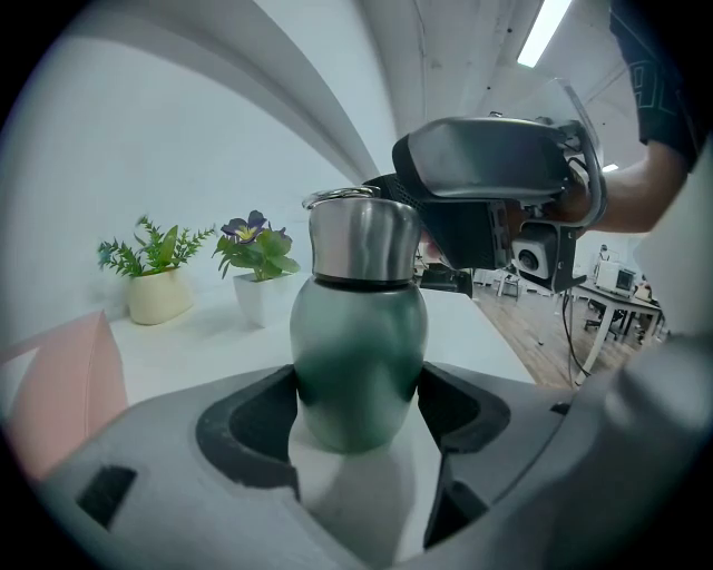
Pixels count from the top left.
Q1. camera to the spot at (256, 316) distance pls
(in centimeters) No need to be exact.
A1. 21

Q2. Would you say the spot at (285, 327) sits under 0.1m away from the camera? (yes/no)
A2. no

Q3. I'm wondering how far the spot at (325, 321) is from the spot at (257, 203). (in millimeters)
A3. 572

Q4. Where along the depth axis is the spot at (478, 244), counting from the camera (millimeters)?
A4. 116

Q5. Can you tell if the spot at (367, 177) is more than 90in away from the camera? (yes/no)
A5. no

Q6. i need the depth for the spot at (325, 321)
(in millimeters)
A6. 61

